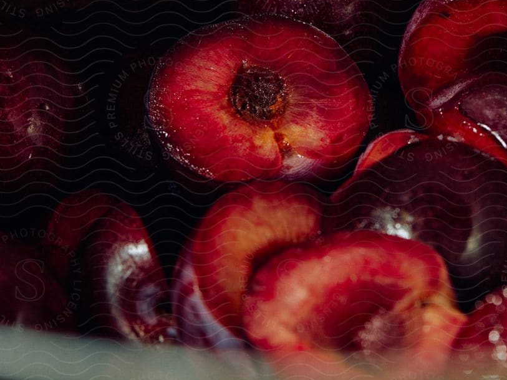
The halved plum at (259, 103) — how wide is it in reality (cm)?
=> 4.9 centimeters.
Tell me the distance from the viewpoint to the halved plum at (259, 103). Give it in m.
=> 0.273 meters.
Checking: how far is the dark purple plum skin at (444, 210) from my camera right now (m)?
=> 0.249 meters.
